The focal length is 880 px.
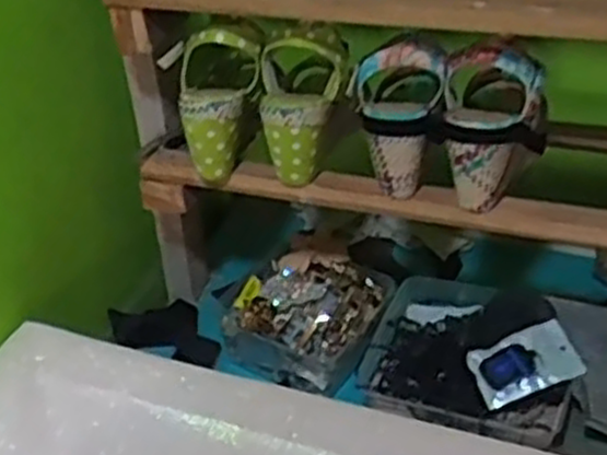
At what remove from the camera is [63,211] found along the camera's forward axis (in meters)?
0.933

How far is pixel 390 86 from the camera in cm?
92.0

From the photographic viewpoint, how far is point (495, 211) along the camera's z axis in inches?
30.63

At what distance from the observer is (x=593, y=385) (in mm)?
857

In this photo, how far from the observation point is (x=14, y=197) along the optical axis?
847 mm

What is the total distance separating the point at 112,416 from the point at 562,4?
495mm

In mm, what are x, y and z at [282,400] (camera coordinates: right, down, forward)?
(-18, 149, 758)

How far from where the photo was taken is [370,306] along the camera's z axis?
0.952 m

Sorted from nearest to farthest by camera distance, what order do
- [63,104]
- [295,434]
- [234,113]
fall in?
[295,434]
[234,113]
[63,104]

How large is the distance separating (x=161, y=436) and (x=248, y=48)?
361 mm

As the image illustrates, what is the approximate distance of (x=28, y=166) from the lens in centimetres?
86.0

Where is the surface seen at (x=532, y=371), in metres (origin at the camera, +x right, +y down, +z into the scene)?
(0.216, 0.136, 0.855)

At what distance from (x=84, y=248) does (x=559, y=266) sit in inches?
21.83

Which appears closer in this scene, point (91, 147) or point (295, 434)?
point (295, 434)

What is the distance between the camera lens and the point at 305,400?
75.1cm

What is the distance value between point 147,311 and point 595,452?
52.0 centimetres

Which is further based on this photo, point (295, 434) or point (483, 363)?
point (483, 363)

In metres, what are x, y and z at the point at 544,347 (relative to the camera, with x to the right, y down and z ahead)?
(0.231, 0.115, 0.867)

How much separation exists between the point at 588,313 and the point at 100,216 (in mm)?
536

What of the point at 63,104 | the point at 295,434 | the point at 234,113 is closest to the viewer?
the point at 295,434

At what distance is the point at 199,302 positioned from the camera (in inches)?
42.49

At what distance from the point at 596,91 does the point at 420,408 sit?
1.344 ft

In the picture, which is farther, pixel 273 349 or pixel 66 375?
pixel 273 349
